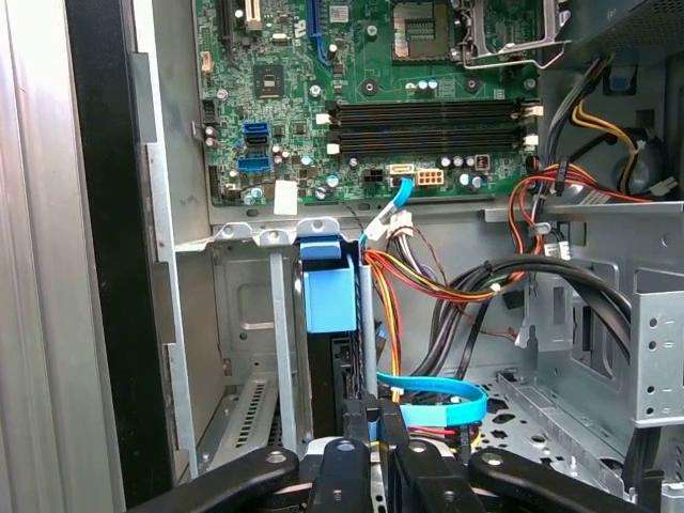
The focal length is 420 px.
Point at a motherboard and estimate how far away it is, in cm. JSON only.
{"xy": [343, 98], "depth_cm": 31.4}
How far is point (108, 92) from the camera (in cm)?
15.2
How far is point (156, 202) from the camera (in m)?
0.163
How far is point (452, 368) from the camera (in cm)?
35.0
